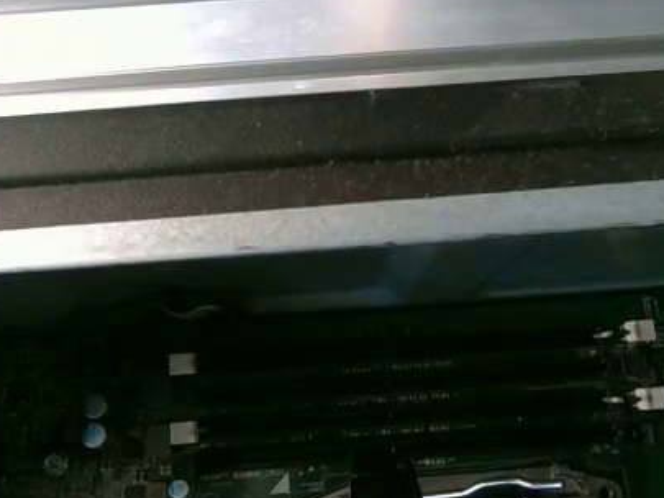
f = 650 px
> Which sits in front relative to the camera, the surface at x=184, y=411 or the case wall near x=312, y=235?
the case wall near x=312, y=235
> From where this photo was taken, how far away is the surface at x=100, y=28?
approx. 26.9 cm
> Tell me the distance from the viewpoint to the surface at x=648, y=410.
approx. 19.7 cm
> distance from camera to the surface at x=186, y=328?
approx. 22.0 cm
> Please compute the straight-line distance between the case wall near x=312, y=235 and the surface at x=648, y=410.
approx. 16.6 cm
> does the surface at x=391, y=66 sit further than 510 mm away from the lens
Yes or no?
no
